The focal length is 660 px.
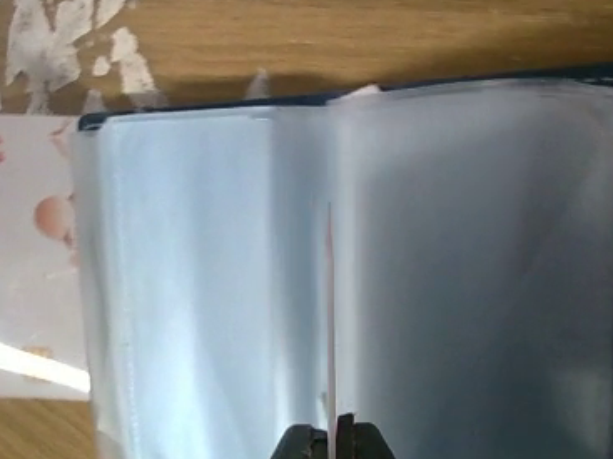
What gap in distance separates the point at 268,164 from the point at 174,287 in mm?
43

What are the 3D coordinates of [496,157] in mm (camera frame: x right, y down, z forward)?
(28, -10, 95)

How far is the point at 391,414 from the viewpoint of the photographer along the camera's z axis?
117 mm

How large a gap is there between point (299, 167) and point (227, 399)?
0.194 ft

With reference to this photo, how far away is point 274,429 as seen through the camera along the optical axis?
145 mm

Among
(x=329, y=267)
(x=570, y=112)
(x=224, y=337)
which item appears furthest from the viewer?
(x=224, y=337)

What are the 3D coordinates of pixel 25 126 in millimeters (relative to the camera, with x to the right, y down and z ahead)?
(-76, -28, 180)

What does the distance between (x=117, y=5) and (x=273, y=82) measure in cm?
6.2

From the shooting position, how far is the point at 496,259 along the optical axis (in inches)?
3.86

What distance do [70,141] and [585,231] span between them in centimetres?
13.7

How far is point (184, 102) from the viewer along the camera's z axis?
0.17 m

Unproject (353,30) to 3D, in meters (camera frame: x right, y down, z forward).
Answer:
(0.010, -0.041, 0.136)

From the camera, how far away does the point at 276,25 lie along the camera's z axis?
14.8cm

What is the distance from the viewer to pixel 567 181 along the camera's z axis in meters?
0.09

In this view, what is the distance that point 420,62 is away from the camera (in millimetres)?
127

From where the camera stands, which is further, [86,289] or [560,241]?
[86,289]

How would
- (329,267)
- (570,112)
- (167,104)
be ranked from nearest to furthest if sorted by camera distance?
(570,112) < (329,267) < (167,104)

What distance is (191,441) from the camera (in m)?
0.16

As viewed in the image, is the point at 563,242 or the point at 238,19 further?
the point at 238,19

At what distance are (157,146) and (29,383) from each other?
3.76 inches

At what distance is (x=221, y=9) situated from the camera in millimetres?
159

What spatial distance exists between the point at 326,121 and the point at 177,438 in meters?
0.09

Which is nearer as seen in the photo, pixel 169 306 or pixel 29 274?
pixel 169 306
